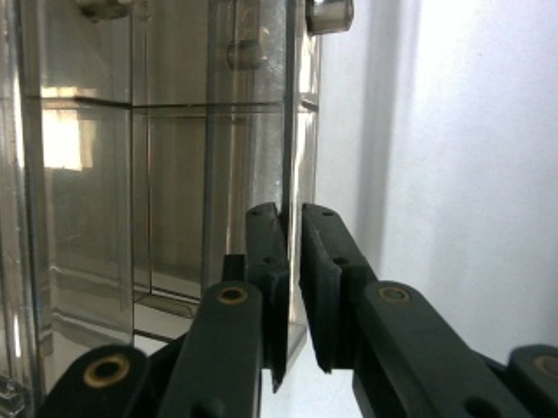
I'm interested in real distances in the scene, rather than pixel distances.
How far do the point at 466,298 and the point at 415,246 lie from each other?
0.086 feet

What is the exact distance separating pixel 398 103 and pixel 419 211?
4.2cm

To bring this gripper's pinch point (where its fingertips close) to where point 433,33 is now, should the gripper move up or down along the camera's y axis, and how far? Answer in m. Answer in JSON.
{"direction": "up", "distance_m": 0.070}

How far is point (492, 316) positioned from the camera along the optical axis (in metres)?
0.143

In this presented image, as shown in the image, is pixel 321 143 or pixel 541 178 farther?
pixel 321 143

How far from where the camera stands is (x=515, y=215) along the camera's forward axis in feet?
0.446

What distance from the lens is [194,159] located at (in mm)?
170

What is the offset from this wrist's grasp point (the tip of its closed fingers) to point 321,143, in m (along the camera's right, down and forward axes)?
(0.014, -0.034, 0.043)

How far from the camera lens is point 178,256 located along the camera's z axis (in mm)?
178

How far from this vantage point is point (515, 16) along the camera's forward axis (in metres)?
0.129

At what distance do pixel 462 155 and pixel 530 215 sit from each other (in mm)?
30

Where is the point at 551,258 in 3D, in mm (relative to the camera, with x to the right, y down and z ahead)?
(93, 17, 134)

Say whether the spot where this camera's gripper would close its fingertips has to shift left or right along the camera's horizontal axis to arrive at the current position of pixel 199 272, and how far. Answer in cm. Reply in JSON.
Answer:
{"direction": "left", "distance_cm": 4.1}

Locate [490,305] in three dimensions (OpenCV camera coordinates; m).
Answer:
(0.078, 0.036, 0.143)

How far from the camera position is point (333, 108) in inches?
6.06

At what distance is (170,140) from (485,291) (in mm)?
142

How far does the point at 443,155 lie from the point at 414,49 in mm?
40

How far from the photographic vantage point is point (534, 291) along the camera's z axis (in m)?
0.137

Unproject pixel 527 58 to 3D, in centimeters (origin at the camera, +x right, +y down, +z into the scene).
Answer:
(8.2, -5.0, 12.9)

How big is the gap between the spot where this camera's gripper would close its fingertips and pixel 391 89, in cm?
7.3

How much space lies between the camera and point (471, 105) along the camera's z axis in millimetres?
136

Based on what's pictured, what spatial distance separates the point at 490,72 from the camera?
0.133 meters

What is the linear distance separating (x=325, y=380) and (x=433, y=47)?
143 mm

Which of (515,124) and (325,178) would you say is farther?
(325,178)
